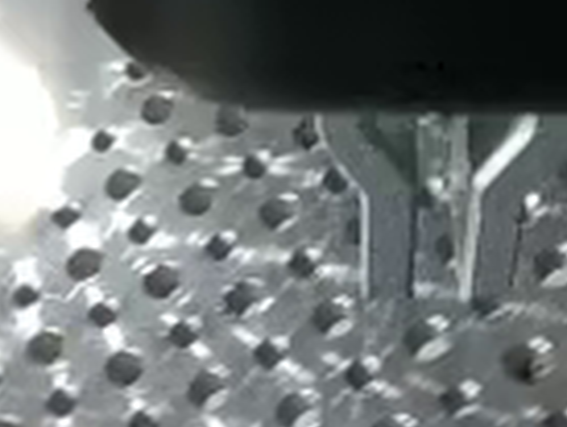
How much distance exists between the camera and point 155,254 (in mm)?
271

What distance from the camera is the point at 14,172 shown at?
0.963 feet

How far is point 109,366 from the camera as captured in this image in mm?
261

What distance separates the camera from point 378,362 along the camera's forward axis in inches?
9.48

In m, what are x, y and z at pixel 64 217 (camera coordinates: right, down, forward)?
(-0.049, 0.001, 0.283)

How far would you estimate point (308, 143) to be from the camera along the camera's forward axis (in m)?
0.277

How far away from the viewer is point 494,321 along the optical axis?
0.774ft

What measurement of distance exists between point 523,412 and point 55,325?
102 millimetres

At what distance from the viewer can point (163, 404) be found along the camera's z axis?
0.253 m

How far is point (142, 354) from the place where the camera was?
0.260 meters

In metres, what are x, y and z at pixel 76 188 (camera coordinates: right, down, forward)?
(-0.047, -0.006, 0.286)

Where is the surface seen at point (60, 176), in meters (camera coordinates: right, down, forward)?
(-0.051, -0.009, 0.289)

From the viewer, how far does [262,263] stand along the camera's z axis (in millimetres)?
261

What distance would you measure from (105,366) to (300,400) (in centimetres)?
4.4

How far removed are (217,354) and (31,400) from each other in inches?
1.62
